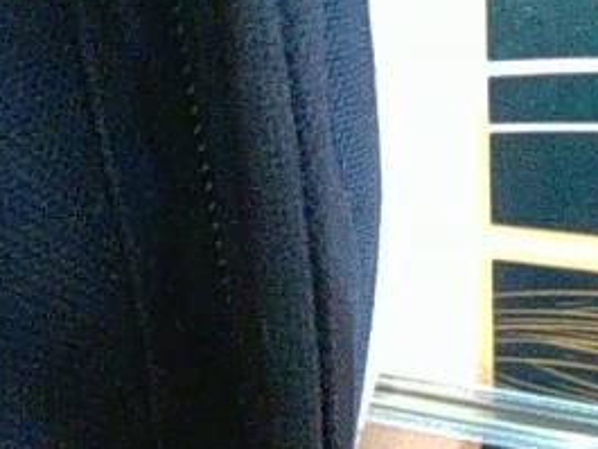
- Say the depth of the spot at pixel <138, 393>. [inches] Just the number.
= 3.6
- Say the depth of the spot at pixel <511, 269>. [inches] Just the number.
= 30.2
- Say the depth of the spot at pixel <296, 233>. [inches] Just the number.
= 2.9
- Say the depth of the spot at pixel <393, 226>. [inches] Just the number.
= 30.1
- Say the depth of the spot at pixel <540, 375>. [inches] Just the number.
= 34.6
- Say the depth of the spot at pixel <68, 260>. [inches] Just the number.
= 3.5
